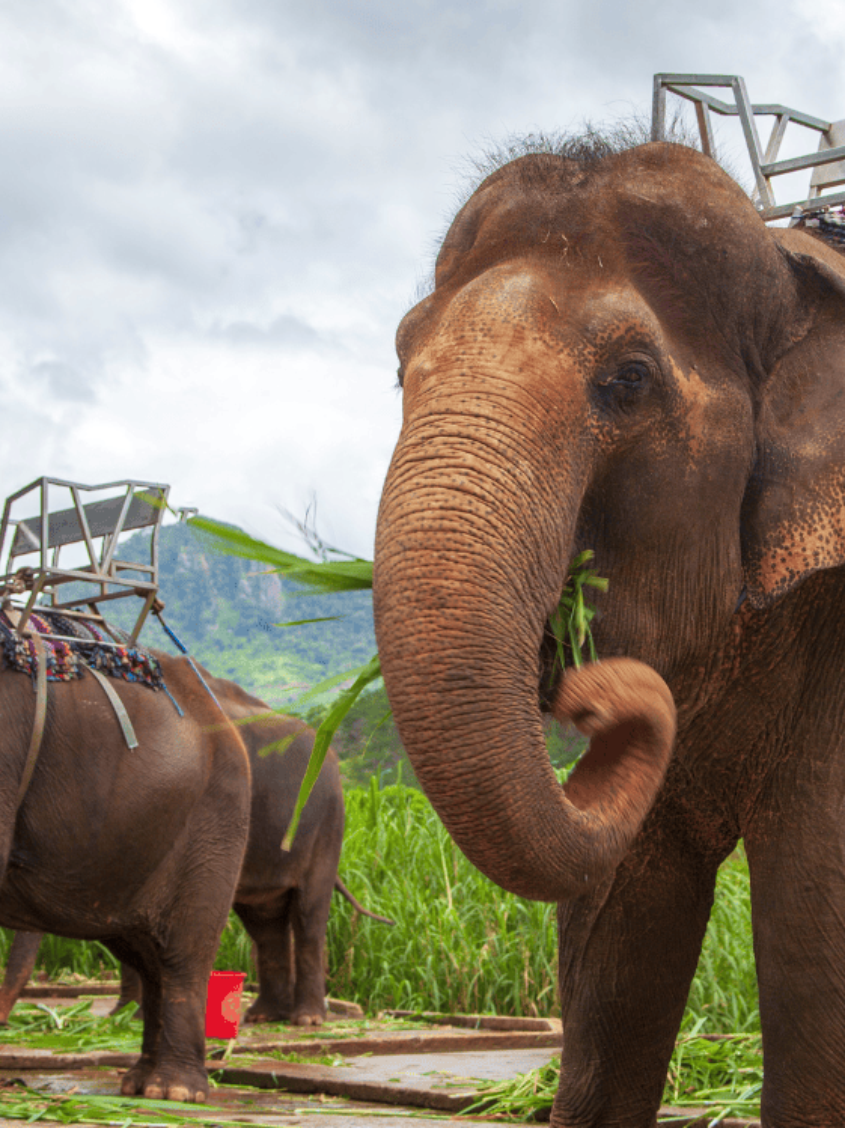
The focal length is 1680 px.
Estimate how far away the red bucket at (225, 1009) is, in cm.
677.3
